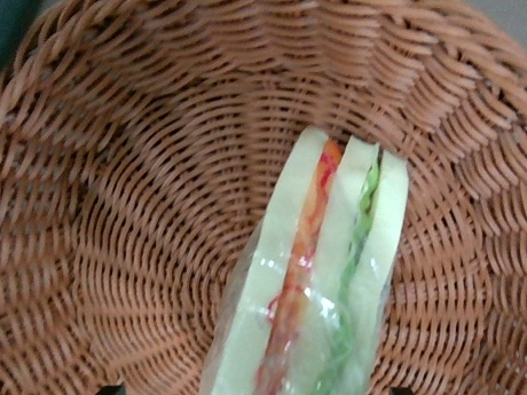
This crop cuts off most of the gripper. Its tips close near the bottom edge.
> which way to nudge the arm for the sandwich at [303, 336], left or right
For the sandwich at [303, 336], it's right.
